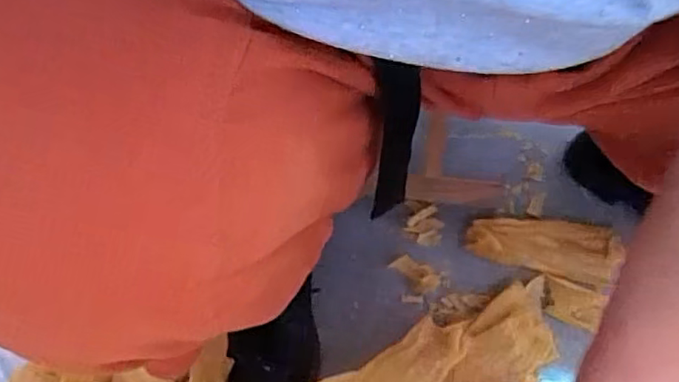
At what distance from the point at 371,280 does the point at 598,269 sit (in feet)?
0.789

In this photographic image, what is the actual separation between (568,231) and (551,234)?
1.9cm

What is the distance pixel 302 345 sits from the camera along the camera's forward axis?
1.956 feet

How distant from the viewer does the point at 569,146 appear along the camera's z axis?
2.321 feet

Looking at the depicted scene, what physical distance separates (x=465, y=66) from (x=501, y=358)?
384mm

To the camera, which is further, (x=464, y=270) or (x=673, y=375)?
(x=464, y=270)

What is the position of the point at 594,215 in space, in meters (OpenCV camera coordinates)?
(0.286, 0.027, 0.662)

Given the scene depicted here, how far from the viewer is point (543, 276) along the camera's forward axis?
0.624 metres

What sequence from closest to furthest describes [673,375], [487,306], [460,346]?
[673,375] < [460,346] < [487,306]

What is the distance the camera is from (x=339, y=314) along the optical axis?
624 mm

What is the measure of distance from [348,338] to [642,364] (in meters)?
0.401

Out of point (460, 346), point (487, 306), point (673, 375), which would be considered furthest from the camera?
point (487, 306)

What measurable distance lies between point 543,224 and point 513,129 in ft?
0.442

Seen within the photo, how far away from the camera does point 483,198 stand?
26.87 inches

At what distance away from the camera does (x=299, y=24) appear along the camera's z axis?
0.247m

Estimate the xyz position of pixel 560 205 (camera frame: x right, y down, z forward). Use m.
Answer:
(0.250, 0.016, 0.668)

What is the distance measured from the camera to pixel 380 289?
0.636m

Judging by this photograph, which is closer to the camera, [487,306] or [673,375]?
[673,375]

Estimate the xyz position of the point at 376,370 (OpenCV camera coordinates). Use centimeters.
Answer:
(3.3, 15.7, 51.5)

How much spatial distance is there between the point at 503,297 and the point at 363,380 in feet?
0.625

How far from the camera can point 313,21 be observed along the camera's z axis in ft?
0.803

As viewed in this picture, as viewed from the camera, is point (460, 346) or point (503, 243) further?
point (503, 243)

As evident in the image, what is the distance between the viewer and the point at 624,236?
0.646 metres
